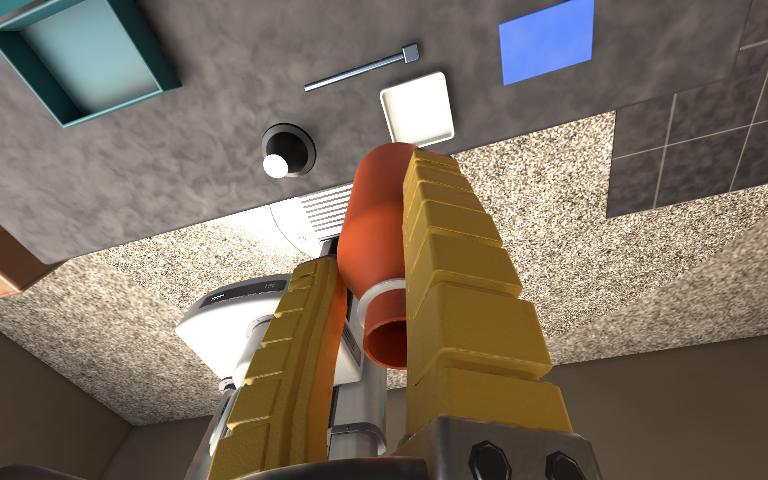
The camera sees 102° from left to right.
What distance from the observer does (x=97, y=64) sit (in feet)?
1.497

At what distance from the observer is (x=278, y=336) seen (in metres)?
0.109

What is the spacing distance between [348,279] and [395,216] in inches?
1.27

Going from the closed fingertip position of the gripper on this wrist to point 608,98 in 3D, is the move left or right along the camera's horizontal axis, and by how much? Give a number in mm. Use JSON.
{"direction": "right", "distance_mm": 328}

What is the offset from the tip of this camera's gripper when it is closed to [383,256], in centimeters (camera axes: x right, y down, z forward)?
(-0.8, -0.2, -2.8)

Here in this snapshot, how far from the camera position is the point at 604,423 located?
1.757 meters

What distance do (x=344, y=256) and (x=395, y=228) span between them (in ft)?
0.083

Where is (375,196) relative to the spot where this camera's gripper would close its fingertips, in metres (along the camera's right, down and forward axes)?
(-0.011, -0.026, -0.009)

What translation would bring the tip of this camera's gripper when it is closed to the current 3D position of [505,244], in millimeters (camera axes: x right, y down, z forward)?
(601, 15, 1436)

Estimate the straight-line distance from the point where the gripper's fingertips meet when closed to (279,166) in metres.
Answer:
0.383

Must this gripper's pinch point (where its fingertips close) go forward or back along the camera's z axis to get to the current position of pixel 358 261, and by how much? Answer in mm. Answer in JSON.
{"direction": "back", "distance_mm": 22}

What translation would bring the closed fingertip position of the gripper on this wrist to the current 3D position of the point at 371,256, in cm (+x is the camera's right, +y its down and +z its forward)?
(-1.2, -0.1, -2.6)

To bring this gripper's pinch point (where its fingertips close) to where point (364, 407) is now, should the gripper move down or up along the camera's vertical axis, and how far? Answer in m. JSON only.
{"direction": "down", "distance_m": 0.336}

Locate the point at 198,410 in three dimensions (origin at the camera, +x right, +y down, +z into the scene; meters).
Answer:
(-1.493, 1.372, 2.535)

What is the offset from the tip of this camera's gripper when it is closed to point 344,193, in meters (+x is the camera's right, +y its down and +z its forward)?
(-0.155, -0.181, 1.033)

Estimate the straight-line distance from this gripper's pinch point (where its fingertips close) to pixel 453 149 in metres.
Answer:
0.423

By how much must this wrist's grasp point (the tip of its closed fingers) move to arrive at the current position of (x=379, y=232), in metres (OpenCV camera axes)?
(-0.009, -0.010, -0.024)

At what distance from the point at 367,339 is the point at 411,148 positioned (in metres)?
0.119

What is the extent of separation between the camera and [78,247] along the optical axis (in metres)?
0.651

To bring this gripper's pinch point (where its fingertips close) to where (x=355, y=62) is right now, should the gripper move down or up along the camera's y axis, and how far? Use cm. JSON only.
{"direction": "up", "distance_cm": 26.3}
